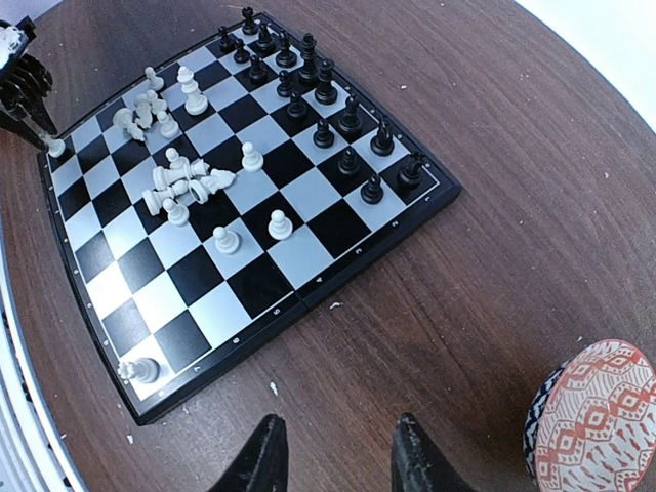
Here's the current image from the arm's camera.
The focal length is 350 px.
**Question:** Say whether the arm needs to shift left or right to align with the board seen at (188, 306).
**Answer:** left

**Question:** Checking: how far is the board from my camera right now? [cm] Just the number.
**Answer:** 21.0

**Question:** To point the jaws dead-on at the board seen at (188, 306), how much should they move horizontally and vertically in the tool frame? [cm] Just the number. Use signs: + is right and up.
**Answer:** -9.6, -3.5

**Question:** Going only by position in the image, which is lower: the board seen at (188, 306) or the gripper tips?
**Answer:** the gripper tips

